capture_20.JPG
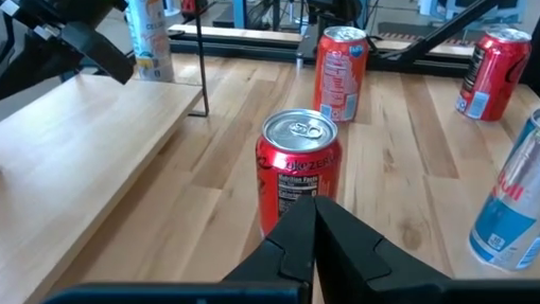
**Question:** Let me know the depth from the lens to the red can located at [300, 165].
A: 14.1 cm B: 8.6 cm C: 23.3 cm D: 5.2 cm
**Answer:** C: 23.3 cm

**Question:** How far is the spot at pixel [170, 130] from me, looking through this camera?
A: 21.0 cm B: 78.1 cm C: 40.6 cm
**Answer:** C: 40.6 cm

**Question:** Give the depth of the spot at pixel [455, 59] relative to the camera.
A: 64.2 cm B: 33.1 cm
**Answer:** A: 64.2 cm

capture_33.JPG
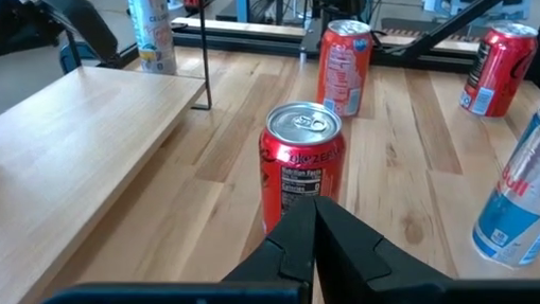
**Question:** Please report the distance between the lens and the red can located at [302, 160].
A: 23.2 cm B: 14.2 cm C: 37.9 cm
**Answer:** A: 23.2 cm

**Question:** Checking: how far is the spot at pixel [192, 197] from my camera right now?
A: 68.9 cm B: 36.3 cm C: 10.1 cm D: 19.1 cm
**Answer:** B: 36.3 cm

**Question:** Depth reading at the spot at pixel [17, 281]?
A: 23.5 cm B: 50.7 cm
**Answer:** A: 23.5 cm

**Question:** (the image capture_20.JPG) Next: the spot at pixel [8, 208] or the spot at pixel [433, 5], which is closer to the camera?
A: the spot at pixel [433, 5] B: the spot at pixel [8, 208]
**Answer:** B: the spot at pixel [8, 208]

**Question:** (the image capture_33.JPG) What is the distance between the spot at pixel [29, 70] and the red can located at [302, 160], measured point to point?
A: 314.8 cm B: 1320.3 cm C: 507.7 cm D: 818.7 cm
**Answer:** A: 314.8 cm

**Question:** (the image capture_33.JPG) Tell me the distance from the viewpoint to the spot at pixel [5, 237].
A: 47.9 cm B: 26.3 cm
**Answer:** B: 26.3 cm

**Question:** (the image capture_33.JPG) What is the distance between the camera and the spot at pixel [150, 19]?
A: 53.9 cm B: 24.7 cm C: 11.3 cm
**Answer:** A: 53.9 cm

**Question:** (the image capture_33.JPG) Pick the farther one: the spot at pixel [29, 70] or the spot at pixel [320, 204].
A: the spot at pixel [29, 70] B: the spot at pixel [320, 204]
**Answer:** A: the spot at pixel [29, 70]

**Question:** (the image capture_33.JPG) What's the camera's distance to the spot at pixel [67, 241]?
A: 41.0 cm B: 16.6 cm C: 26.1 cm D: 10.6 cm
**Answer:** C: 26.1 cm

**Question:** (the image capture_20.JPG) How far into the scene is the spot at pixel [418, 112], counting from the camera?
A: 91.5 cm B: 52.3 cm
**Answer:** B: 52.3 cm

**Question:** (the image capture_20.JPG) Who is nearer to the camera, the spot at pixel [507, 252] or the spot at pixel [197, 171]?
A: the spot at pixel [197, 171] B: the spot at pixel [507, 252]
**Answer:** B: the spot at pixel [507, 252]

